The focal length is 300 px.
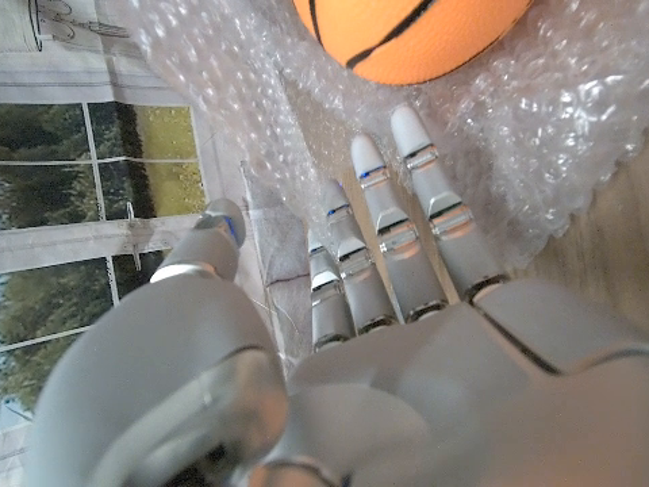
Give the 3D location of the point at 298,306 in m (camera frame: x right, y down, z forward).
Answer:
(-0.042, 0.097, 0.502)

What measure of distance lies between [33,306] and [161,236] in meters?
0.142

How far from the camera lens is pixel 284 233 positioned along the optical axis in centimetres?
50.5

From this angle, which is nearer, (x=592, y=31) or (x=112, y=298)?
(x=592, y=31)

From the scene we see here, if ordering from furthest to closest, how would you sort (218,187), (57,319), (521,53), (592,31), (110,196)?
1. (218,187)
2. (110,196)
3. (57,319)
4. (521,53)
5. (592,31)

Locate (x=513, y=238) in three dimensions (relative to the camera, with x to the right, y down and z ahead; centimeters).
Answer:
(9.5, -0.2, 14.5)

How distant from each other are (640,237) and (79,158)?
52.8 cm

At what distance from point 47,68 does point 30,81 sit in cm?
2.6

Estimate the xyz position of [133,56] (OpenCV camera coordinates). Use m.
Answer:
(-0.270, -0.244, 0.454)

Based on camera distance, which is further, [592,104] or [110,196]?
[110,196]

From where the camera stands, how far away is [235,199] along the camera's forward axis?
0.481m

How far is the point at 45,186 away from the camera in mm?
380

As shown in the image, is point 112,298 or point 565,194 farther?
point 112,298

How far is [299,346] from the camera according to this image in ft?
1.621

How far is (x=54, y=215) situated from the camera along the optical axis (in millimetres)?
375

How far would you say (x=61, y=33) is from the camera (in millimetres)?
425

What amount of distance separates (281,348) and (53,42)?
0.484 m

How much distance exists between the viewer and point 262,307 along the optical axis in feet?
1.559

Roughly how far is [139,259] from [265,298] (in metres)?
0.174

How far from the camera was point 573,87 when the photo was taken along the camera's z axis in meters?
0.113

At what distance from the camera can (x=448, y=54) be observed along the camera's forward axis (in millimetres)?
121

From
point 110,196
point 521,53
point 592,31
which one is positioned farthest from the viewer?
point 110,196

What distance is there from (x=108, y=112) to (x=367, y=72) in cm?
42.9
